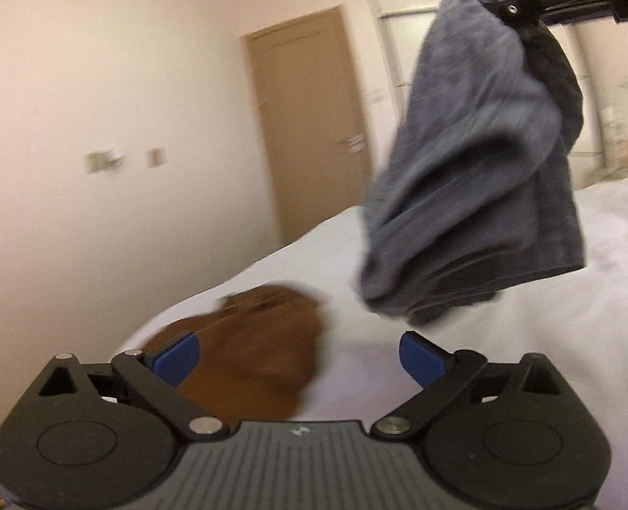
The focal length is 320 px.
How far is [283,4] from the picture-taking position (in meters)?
2.084

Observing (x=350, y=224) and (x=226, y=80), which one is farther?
(x=226, y=80)

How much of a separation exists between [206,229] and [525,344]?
1853 mm

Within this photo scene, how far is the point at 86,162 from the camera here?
3.611ft

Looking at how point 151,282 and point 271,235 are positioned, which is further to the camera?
point 271,235

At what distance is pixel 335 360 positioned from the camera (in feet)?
1.085

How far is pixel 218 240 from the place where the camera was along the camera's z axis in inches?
78.57

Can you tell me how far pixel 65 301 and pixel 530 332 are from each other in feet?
4.788

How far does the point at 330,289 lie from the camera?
54.2 centimetres

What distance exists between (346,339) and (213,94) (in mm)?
2113

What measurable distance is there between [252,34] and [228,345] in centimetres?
286.6

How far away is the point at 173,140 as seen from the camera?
1607 mm

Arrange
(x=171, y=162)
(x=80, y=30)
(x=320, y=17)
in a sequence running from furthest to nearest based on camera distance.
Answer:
(x=320, y=17)
(x=171, y=162)
(x=80, y=30)

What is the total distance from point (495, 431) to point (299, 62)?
2.698 metres

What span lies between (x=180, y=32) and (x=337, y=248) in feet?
6.090

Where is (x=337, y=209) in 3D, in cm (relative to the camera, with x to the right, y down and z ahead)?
(18.1, -35.3, 247.7)

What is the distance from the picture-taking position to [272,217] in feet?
8.765

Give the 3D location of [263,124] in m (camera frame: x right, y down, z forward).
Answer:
(-0.411, -1.094, 2.495)

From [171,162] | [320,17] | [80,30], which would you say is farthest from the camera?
[320,17]

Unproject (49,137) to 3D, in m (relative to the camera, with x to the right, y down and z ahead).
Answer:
(-1.081, -0.494, 0.904)

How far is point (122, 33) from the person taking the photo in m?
1.156

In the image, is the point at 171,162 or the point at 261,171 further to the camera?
the point at 261,171

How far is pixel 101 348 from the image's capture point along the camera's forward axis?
115.7 cm
